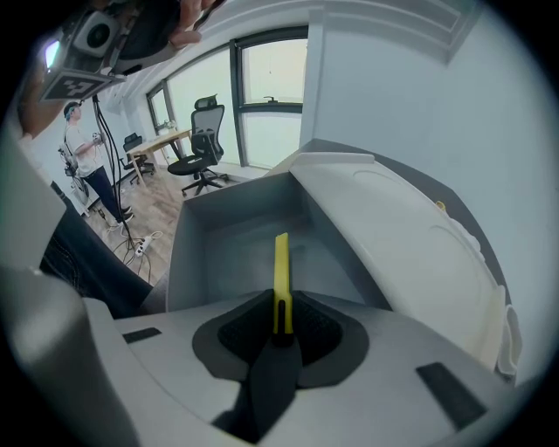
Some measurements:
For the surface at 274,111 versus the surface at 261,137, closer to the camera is the surface at 274,111.
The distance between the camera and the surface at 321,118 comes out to 0.99 m.
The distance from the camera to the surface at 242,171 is 2.01 m.
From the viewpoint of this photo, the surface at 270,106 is 1.29 m away.
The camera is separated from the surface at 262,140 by 1.72 m.
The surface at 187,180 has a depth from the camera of 1.96 m.
